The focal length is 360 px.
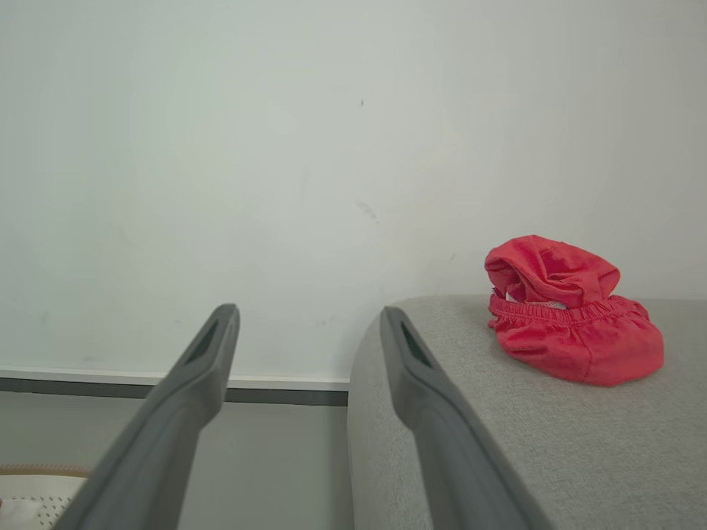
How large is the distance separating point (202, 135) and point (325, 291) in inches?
13.32

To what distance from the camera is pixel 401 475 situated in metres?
0.305

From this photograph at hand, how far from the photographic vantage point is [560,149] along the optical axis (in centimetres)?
61.5

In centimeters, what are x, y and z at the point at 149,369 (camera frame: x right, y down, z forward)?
(-43.8, 22.3, 71.6)

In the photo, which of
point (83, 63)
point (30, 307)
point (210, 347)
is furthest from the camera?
point (30, 307)

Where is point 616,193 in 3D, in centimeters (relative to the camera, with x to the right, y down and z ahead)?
(43.7, -11.9, 64.7)

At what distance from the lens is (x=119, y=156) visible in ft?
1.847

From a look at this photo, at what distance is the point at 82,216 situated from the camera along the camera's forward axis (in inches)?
23.27

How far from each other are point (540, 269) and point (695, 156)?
483 mm

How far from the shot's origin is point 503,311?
40.4 cm

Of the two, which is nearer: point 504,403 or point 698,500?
point 698,500

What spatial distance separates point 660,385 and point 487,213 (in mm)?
372

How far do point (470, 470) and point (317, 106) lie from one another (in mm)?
580

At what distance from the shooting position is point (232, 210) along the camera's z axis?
61.0 cm

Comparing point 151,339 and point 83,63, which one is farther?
point 151,339

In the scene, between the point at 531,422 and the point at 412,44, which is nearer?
the point at 531,422

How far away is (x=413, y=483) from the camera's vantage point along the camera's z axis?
0.945 feet

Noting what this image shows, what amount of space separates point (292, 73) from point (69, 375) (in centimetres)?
75.3

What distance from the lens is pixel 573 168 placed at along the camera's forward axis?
24.66 inches

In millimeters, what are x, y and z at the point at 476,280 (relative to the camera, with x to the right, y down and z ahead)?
(226, 30, 693)

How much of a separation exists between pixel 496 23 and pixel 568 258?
0.357 m

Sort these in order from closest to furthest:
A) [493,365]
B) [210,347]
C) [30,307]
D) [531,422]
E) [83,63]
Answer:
[210,347], [531,422], [493,365], [83,63], [30,307]

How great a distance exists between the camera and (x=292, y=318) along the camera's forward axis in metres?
0.695
